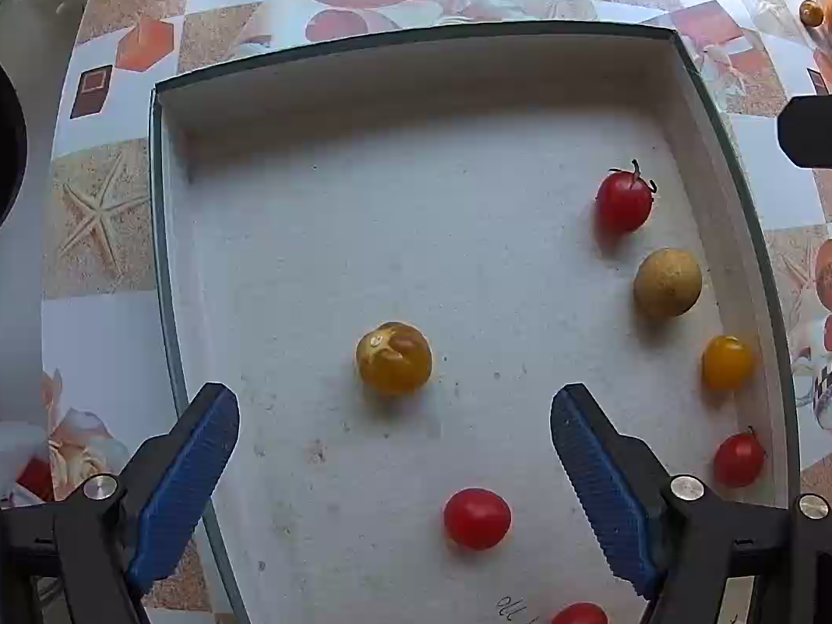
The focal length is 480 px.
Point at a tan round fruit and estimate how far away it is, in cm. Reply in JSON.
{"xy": [668, 283], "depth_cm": 15.0}
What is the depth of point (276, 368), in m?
0.158
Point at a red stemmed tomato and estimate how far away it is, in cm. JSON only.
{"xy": [624, 200], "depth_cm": 16.1}
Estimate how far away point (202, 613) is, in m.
0.138
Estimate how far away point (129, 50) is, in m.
0.184
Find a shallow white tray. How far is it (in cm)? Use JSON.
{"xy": [172, 165], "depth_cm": 15.2}
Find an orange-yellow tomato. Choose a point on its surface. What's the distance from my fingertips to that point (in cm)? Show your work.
Where the fingertips would meet: at (393, 385), depth ≈ 13.1 cm
Orange-yellow tomato: at (394, 357), depth ≈ 14.3 cm
Ahead = object depth - fingertip depth = 14.3 - 13.1 = 1.2 cm
Right of the fingertips ≈ 0.0 cm
Down from the fingertips ≈ -0.5 cm
Total distance = √(ahead² + right² + down²) = √(1.2² + 0.0² + (-0.5)²) = 1.3 cm
